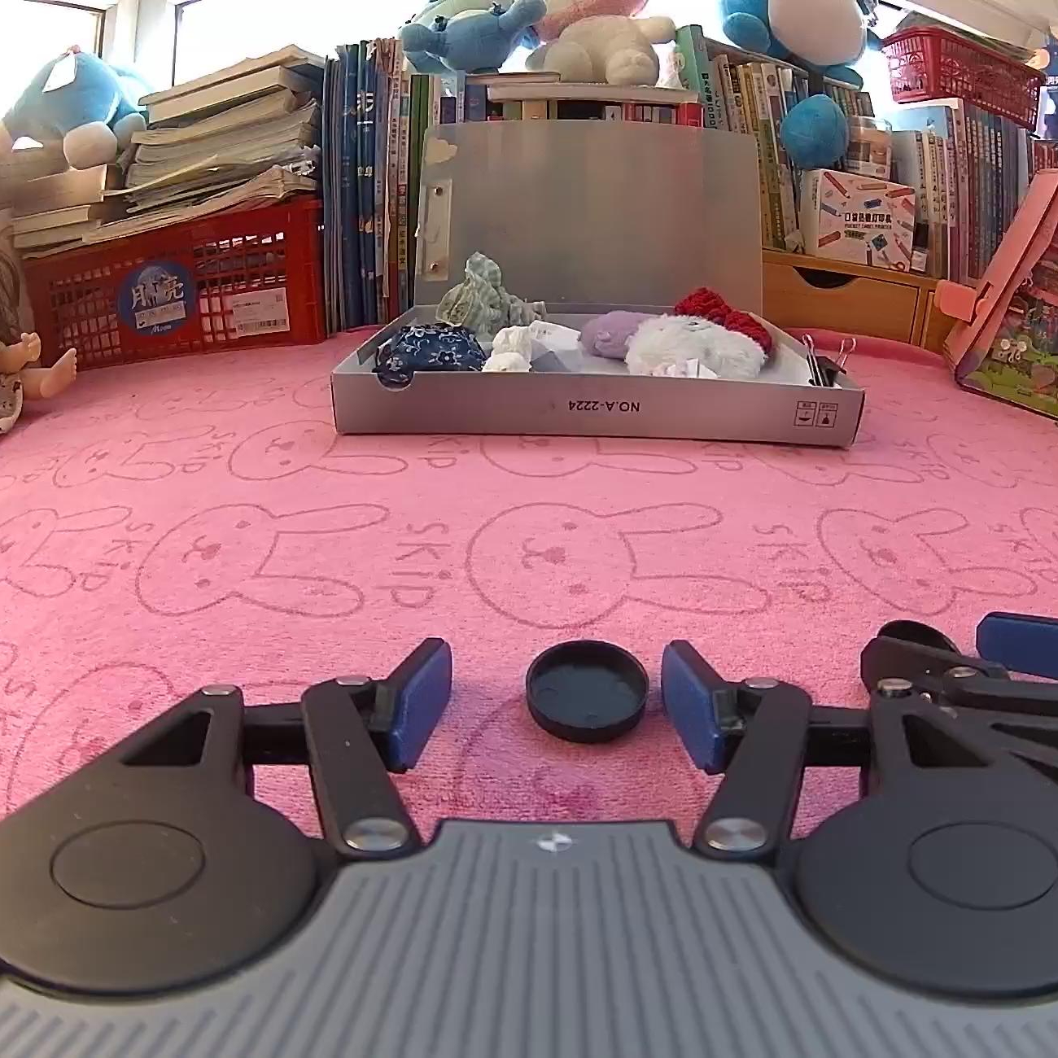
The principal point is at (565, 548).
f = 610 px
Query: Tell me the coordinates of the pink triangular toy house in the camera's frame of reference, where the axes are x right, y up, z backward, in centimetres.
Result: (45.7, 18.9, -40.8)
